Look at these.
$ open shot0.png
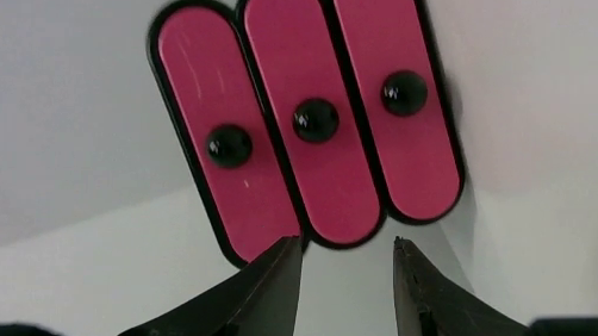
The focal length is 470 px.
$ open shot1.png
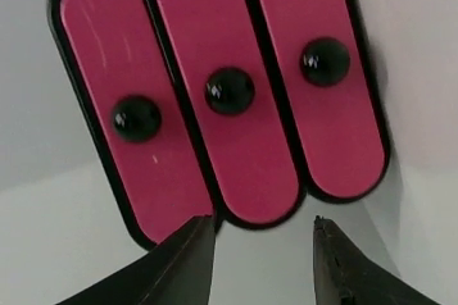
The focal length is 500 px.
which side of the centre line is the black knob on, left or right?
right
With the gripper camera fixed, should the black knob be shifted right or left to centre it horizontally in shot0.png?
left
